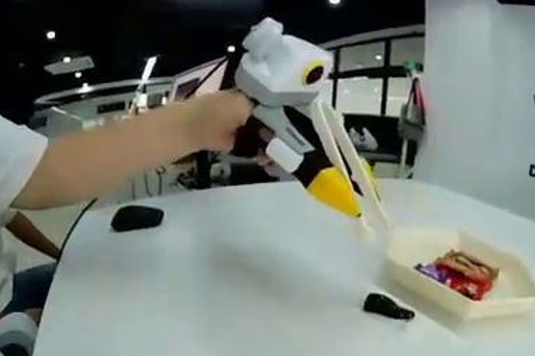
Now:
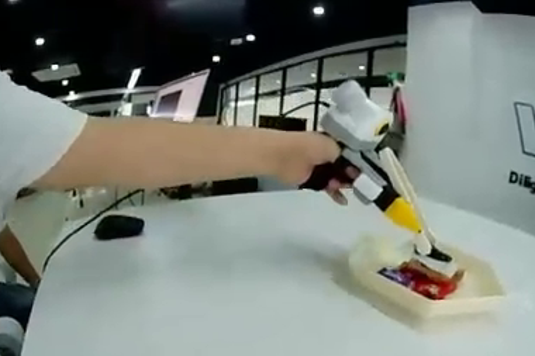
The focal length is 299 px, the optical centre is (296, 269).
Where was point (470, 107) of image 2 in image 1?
[490, 99]
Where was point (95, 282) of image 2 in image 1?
[112, 277]
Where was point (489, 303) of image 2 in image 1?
[526, 304]
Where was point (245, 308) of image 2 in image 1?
[277, 307]
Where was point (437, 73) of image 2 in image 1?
[456, 64]
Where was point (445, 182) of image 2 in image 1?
[465, 174]
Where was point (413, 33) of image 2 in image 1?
[431, 22]
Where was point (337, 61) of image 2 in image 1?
[354, 50]
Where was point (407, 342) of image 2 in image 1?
[448, 345]
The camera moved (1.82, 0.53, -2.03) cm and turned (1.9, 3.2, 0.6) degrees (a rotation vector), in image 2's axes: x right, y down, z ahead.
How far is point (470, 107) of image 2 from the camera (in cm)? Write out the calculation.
Same point in image 1: (490, 99)
Lens distortion: too large to triangulate
Depth: about 197.7 cm
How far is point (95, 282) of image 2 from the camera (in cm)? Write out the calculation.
Same point in image 1: (112, 277)
Lens distortion: too large to triangulate
Depth: about 31.4 cm
